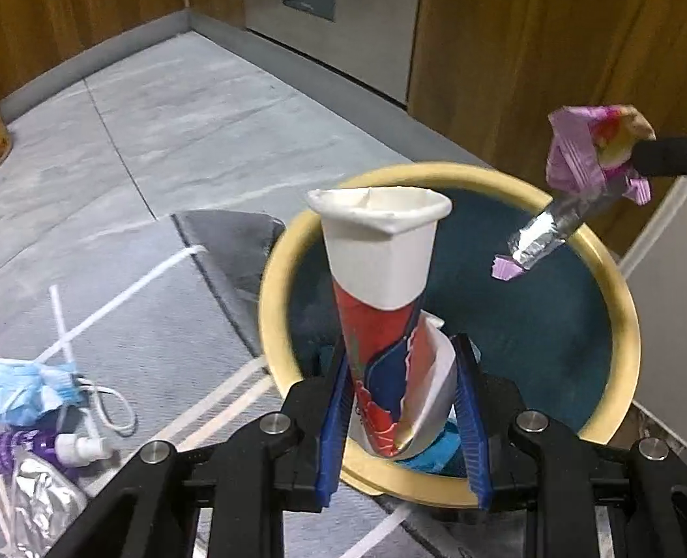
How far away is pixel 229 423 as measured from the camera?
23.1 cm

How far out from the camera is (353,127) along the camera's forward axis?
0.79 m

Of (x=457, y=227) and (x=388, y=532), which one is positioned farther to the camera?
(x=457, y=227)

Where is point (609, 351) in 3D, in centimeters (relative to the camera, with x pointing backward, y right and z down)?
(-23.1, 18.2, 5.4)

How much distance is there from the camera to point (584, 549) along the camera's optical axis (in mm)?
41

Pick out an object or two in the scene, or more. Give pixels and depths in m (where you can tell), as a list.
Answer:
- silver foil packet [43,500]
- small purple spray bottle [43,448]
- grey patterned bench [223,372]: 0.250 m
- crushed paper cup [386,292]: 0.073 m
- yellow-rimmed bin [619,307]: 0.235 m
- blue face mask [30,390]

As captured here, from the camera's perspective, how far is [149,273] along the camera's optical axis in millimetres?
296

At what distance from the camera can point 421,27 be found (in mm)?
507

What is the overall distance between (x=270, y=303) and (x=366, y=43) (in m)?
0.57

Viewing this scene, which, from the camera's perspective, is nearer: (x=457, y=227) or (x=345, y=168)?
(x=457, y=227)

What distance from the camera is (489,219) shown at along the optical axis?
1.072 ft

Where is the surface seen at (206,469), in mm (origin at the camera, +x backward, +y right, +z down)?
(-73, -29, 39)

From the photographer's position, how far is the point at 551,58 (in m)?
0.38

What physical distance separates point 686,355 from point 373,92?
2.187 ft

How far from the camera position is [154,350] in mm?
260

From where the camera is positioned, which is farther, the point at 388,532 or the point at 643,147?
the point at 388,532

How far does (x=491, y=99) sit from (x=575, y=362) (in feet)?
1.26

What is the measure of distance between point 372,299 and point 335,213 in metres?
0.02
